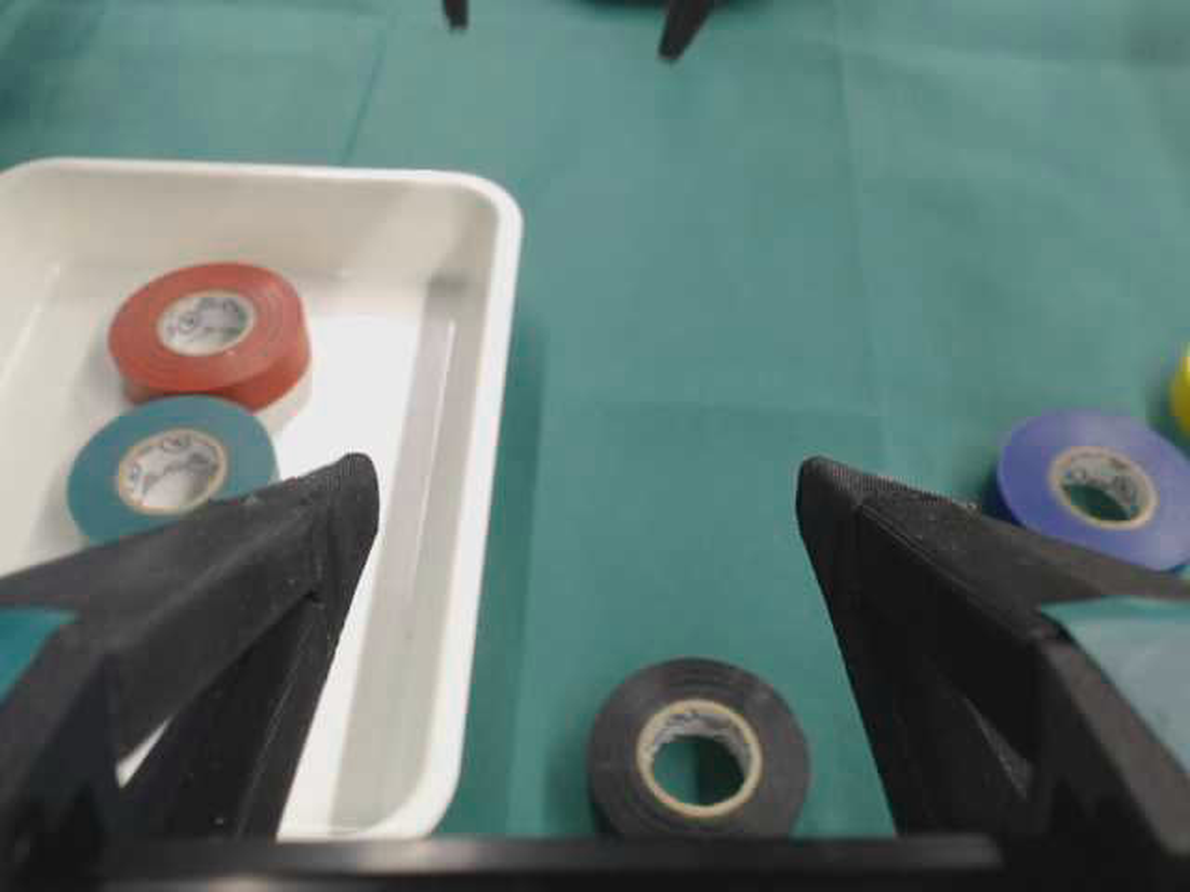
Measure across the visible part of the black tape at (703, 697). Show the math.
True size ~ 6.6 cm
Opposite edges: (589, 748), (805, 746)
Size in the image = sqrt((805 - 589)**2 + (748 - 746)**2) = 216 px
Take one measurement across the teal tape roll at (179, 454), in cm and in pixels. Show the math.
True size ~ 7.0 cm
Opposite edges: (68, 496), (259, 424)
Size in the image = sqrt((259 - 68)**2 + (496 - 424)**2) = 204 px
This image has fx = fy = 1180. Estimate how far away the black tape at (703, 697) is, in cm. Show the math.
Distance from the camera = focal length * true size / size in the image = 1180 * 6.6 / 216 = 36.1 cm
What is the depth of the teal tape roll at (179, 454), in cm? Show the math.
Distance from the camera = focal length * true size / size in the image = 1180 * 7.0 / 204 = 40.5 cm
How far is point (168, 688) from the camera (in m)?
0.103
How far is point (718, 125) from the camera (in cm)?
59.5
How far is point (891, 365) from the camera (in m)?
0.492
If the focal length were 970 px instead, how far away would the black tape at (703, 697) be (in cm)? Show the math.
Distance from the camera = focal length * true size / size in the image = 970 * 6.6 / 216 = 29.6 cm
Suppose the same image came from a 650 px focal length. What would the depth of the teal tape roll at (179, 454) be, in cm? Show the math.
Distance from the camera = focal length * true size / size in the image = 650 * 7.0 / 204 = 22.3 cm
